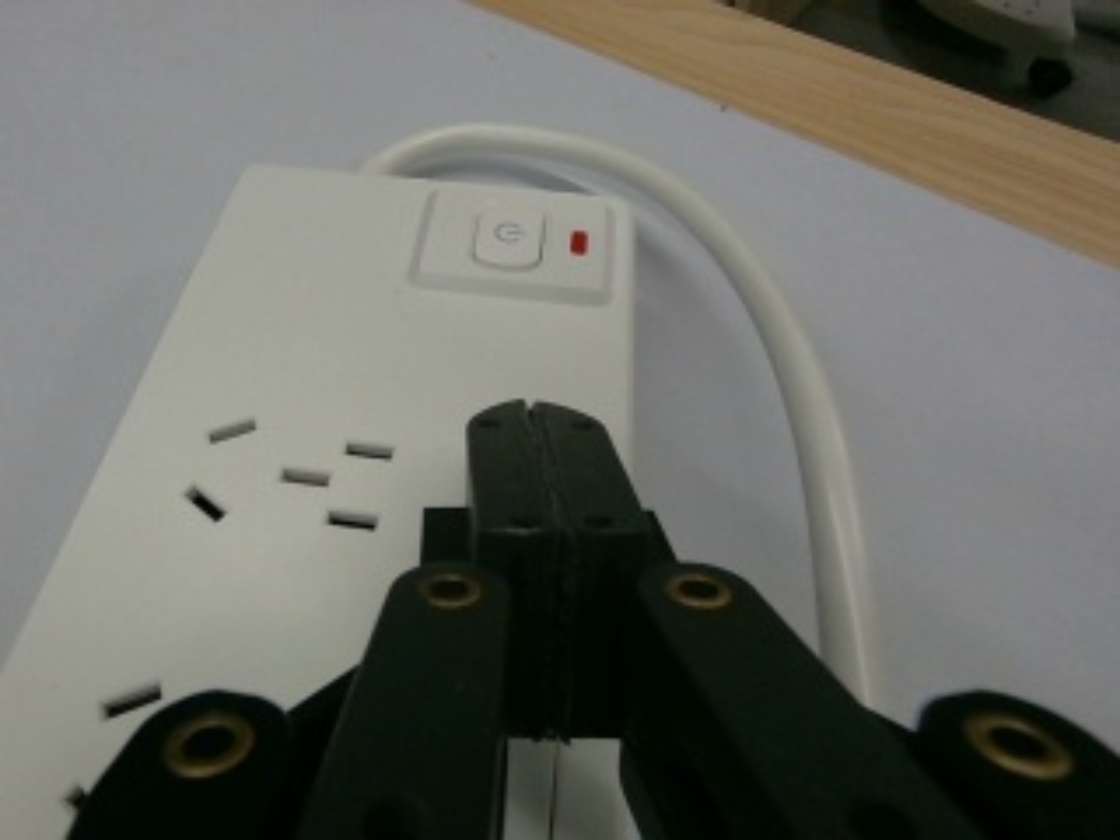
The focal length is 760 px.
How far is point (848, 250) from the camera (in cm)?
18.7
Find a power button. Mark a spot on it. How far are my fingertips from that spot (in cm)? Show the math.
Where the fingertips would meet: pixel (524, 463), depth ≈ 11.2 cm
Power button: pixel (509, 225), depth ≈ 15.1 cm
Ahead = object depth − fingertip depth = 15.1 − 11.2 = 3.9 cm
Right of the fingertips ≈ 0.0 cm
Down from the fingertips ≈ -4.5 cm
Straight-line distance = √(ahead² + right² + down²) = √(3.9² + 0.0² + (-4.5)²) = 6.0 cm
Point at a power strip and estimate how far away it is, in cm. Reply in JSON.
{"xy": [400, 302], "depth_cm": 14.3}
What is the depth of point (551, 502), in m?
0.080
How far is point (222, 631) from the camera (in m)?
0.106
